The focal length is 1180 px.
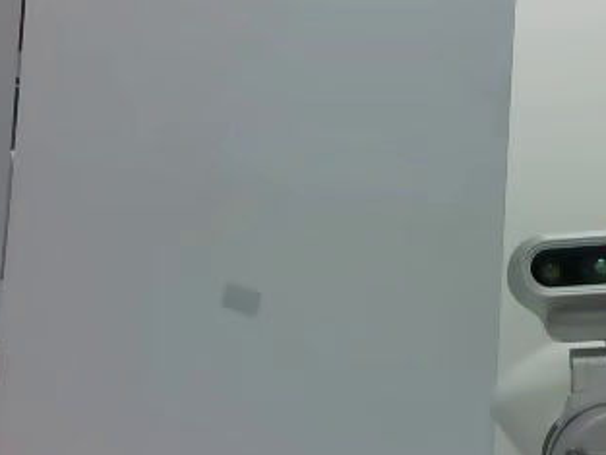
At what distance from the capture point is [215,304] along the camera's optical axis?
0.945 m

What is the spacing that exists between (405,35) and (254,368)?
11.53 inches

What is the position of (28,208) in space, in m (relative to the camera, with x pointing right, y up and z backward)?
(-0.227, 0.016, -0.974)

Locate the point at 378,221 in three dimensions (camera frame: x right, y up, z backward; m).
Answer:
(0.060, 0.005, -0.935)

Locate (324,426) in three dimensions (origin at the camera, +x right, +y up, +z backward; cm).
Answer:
(1.7, -15.6, -92.4)

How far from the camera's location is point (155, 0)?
980 millimetres

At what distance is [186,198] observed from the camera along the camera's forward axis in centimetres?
95.7

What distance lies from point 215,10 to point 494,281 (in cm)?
31.7

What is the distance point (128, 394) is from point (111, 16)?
1.028ft

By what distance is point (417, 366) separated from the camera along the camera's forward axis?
920 millimetres

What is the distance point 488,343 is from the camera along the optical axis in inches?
36.07

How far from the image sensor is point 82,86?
0.980 m

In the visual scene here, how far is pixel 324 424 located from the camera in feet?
3.033

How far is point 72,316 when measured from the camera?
960mm

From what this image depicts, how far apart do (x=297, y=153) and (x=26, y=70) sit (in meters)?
0.241

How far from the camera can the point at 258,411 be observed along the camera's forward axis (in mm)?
932

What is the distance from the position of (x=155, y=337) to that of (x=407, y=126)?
10.39 inches

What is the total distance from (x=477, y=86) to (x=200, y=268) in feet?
0.869
